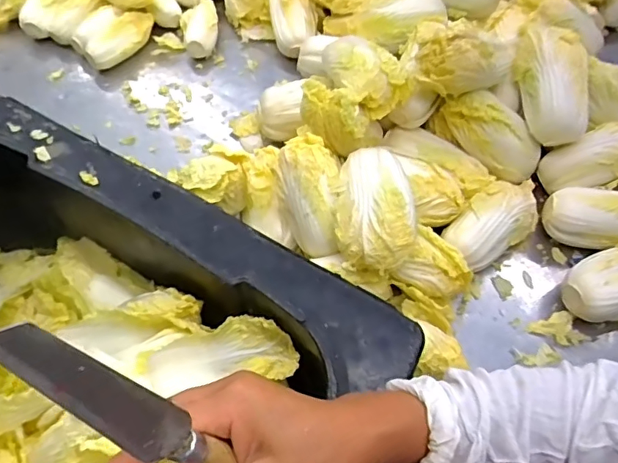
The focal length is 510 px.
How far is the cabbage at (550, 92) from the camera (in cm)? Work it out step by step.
Edges: (551, 25), (549, 147)
Actual size ≈ 15.6 cm
Size in pixels = √((551 - 549)² + (147 - 25)²) = 122 px
Depth = focal length × actual size / size in pixels = 510 × 15.6 / 122 = 65.2 cm
